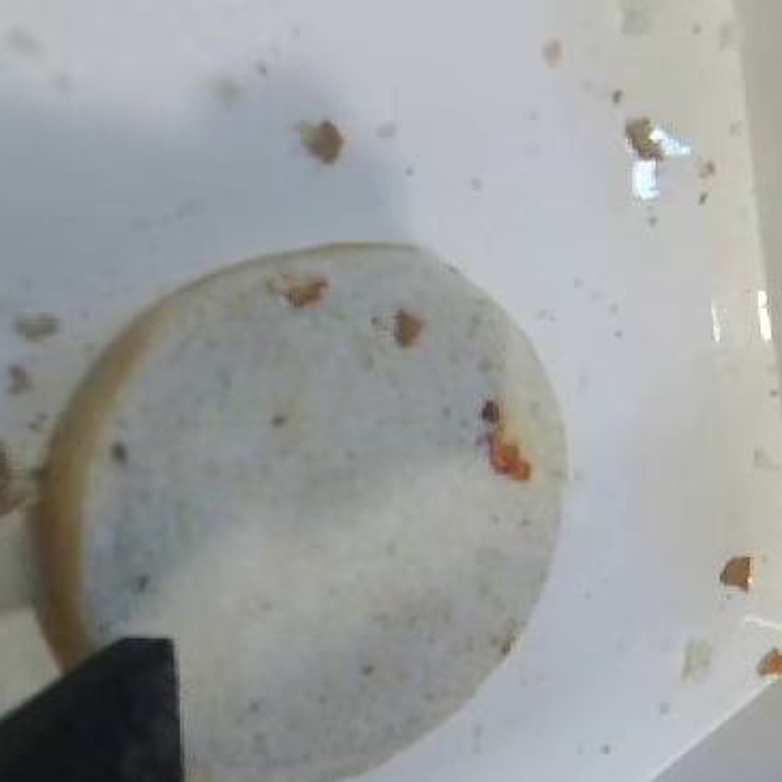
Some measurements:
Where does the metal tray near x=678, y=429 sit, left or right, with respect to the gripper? right
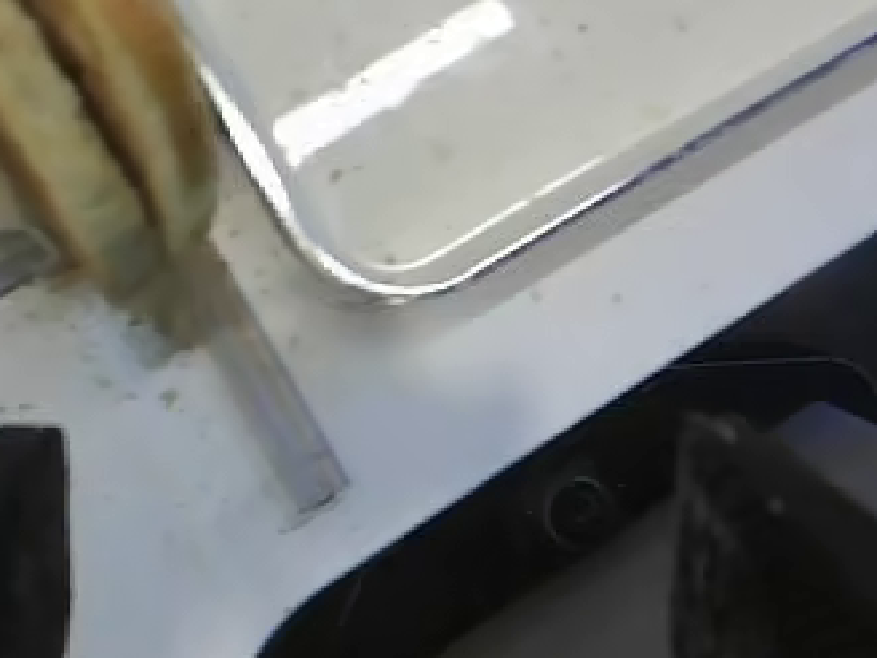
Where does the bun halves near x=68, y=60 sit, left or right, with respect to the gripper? left
